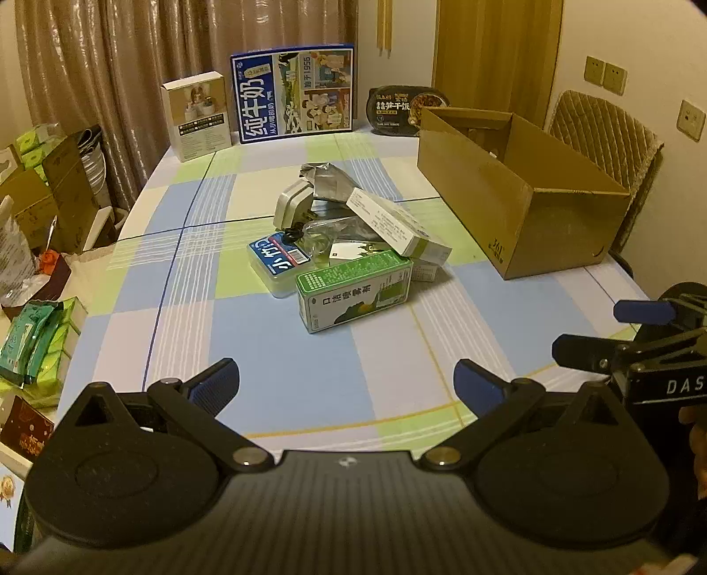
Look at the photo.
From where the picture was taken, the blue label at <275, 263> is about 35.5 cm away.
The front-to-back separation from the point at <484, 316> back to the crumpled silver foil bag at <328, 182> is 9.2 cm.
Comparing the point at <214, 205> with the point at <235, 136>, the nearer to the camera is the point at <214, 205>.
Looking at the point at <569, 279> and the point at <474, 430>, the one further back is the point at <569, 279>.
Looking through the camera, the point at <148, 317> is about 33.4 cm away.
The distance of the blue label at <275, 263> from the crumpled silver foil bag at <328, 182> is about 14.6 cm.
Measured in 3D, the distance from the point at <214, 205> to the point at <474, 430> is 53.5 cm.
